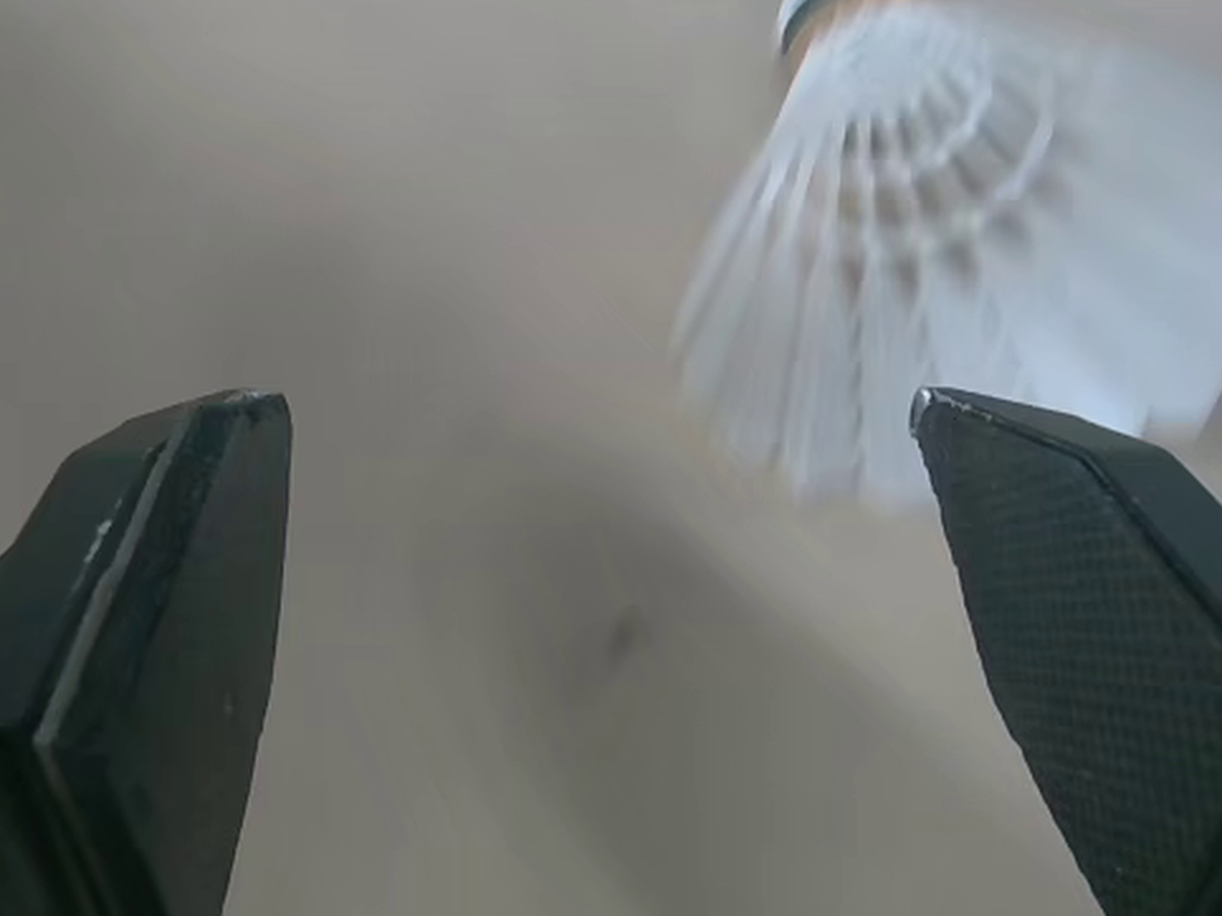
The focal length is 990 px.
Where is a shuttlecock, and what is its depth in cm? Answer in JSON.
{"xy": [985, 272], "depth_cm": 14.9}
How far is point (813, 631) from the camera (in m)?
0.110
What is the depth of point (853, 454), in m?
0.128
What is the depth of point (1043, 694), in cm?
7.7
